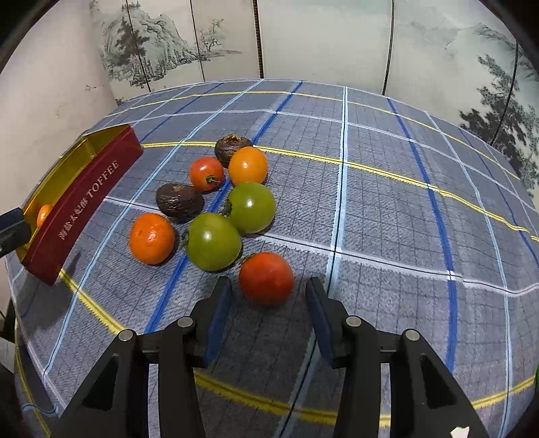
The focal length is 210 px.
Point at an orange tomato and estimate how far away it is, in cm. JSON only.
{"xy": [247, 165], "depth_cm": 16.2}
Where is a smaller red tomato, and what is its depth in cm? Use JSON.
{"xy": [205, 174], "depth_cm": 16.7}
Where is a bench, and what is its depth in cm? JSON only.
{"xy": [387, 201], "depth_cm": 16.6}
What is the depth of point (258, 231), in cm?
14.2
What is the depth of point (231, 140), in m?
0.194
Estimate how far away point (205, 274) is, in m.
0.138
